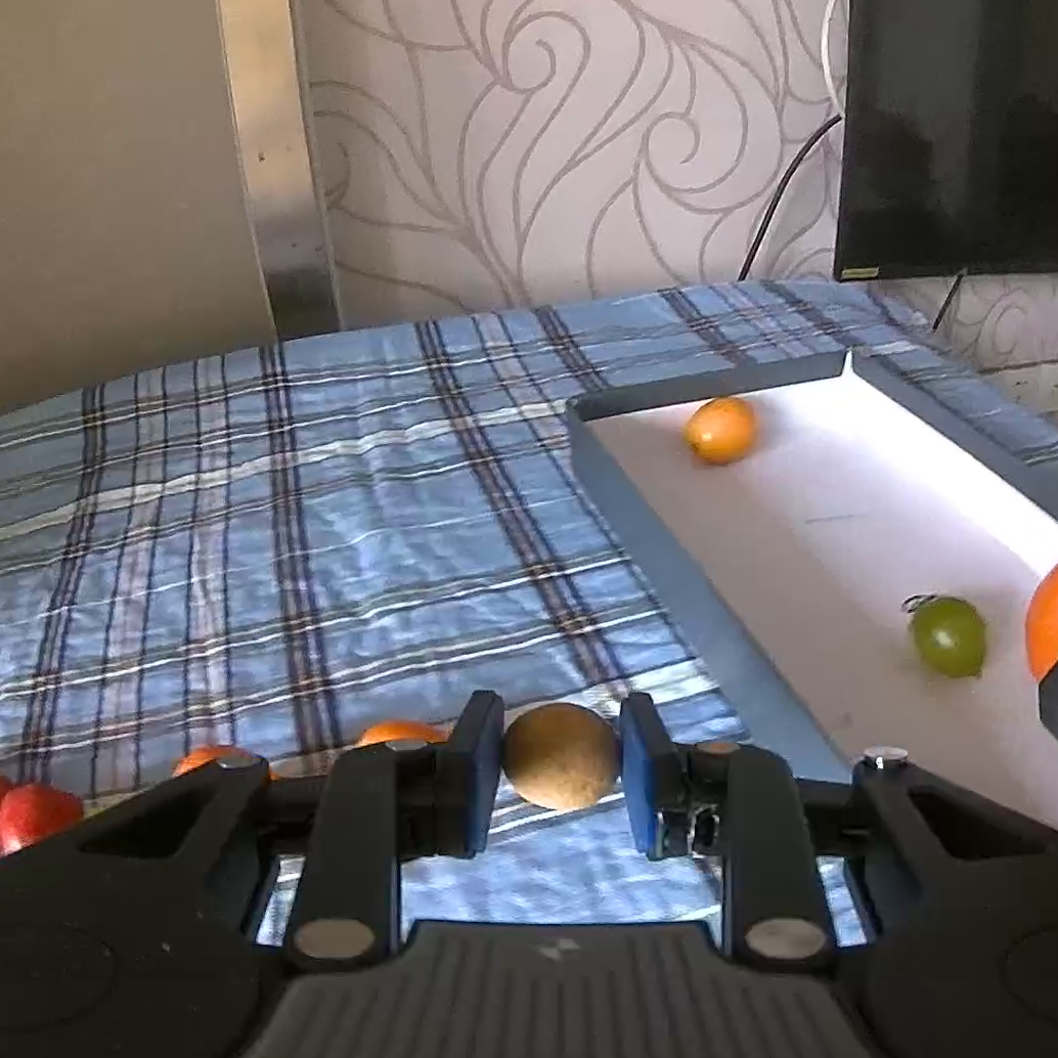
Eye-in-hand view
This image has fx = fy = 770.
If the photo is revealed on screen with an upward wipe, which of the orange oval fruit at (719, 433) or the small brownish round fruit at (561, 756) shows up first?
A: the orange oval fruit B: the small brownish round fruit
B
Would `dist(the small brownish round fruit at (561, 756)) < dist(the orange oval fruit at (719, 433))` evaluate to true, with dist measured from the camera?
A: yes B: no
A
